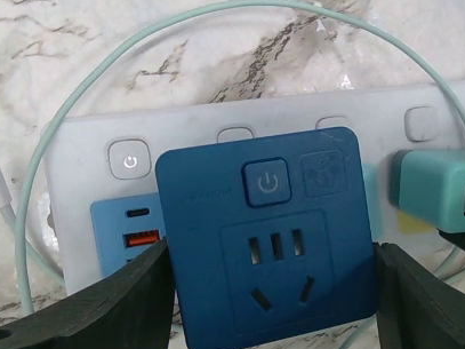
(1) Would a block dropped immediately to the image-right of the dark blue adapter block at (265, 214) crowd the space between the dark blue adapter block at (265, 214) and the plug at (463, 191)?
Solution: yes
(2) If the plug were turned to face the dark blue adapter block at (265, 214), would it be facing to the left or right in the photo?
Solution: left
